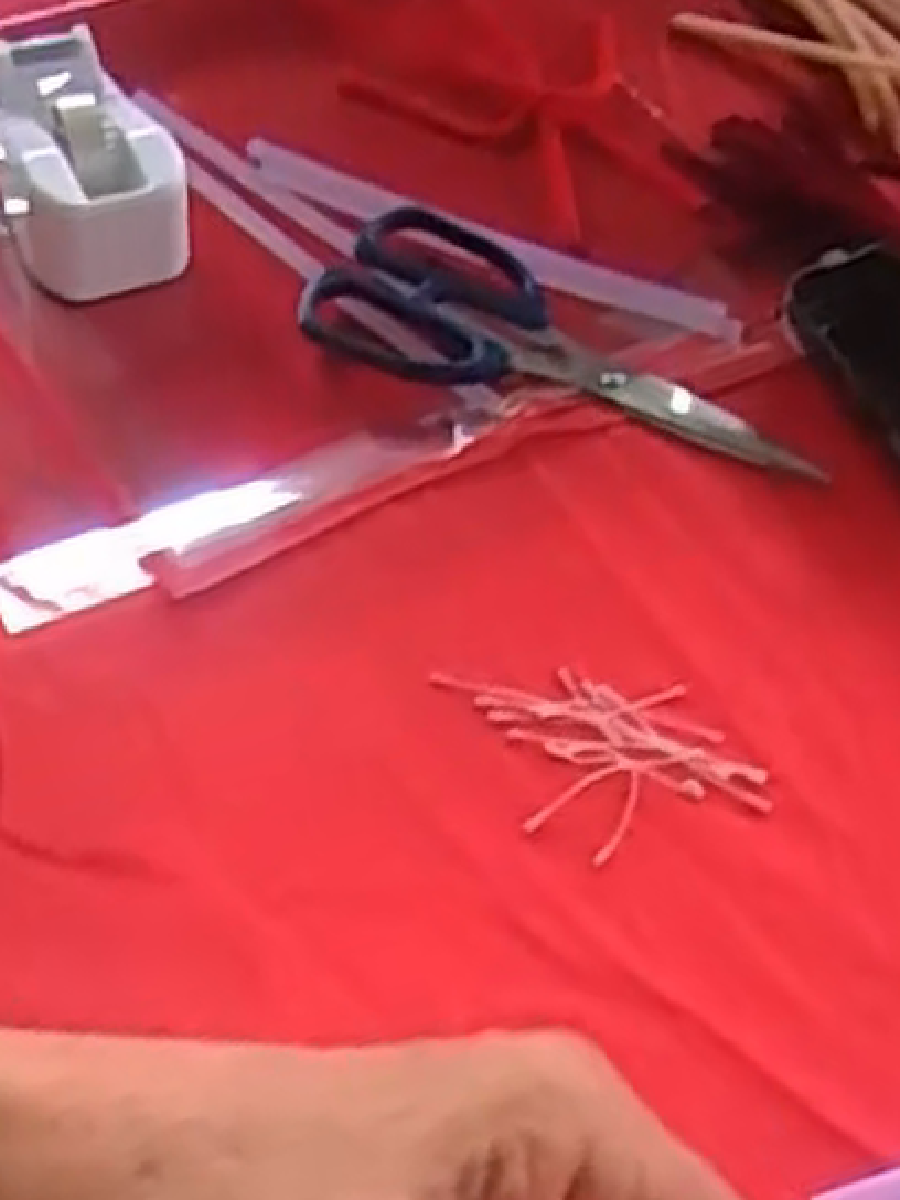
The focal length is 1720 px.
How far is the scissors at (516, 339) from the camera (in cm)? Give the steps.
Edge pixels: (306, 287), (824, 480)
Physical span parallel to the image plane ≈ 18.8 cm
Span in the image = √((824 - 306)² + (480 - 287)²) = 553 px
Depth = focal length × physical span / span in the image = 1720 × 18.8 / 553 = 58.5 cm
